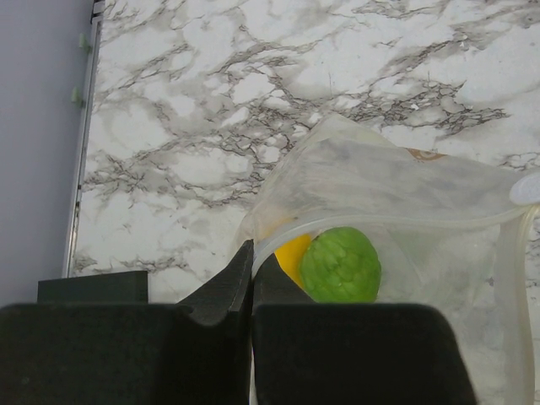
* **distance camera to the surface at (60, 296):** 427 mm.
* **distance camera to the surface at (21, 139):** 463 mm.
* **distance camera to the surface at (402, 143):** 364 mm.
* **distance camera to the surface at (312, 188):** 375 mm.
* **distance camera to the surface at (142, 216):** 446 mm.
